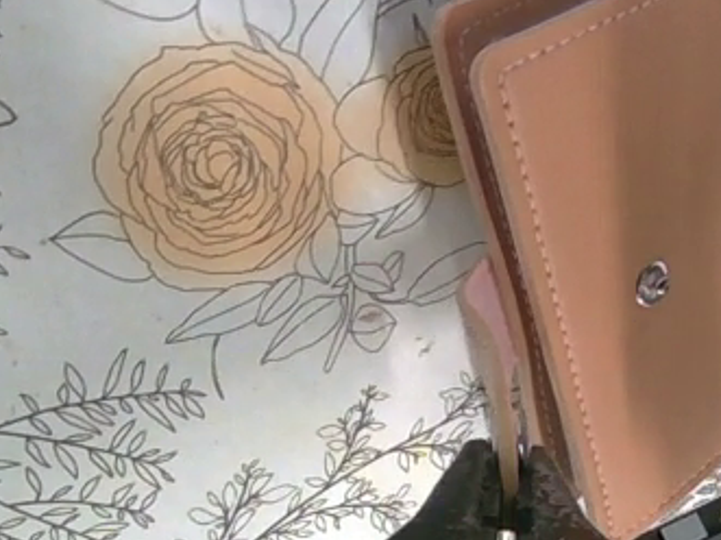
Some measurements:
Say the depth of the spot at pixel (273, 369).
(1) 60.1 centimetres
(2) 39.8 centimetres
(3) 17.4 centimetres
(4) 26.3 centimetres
3

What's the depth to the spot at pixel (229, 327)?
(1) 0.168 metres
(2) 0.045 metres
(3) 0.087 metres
1

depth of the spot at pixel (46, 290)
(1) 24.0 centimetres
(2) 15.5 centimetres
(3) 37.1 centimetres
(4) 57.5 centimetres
2

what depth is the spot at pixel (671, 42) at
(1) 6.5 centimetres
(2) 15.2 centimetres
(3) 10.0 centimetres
2

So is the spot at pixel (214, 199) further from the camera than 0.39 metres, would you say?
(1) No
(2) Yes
1

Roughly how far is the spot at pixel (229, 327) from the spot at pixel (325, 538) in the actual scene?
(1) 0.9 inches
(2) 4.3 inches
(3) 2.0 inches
3

